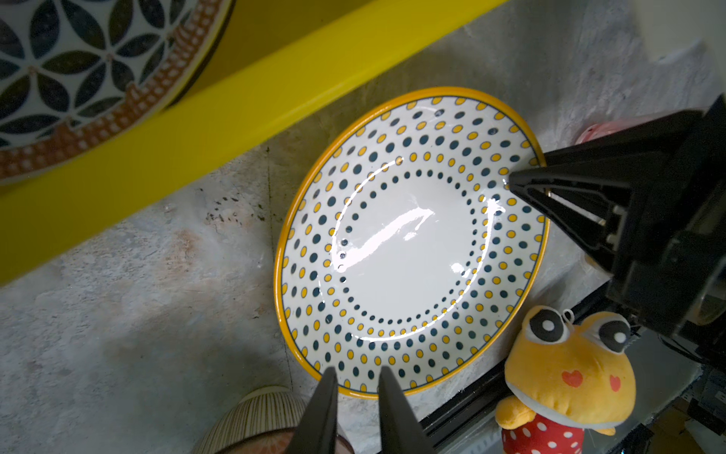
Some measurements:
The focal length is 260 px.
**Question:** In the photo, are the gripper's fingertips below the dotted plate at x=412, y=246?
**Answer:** Yes.

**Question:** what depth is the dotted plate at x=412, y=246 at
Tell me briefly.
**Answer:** I'd say 19.6 cm.

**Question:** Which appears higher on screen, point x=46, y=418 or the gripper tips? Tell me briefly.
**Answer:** The gripper tips are higher in the 2D image.

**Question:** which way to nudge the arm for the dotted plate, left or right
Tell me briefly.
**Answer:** Right.

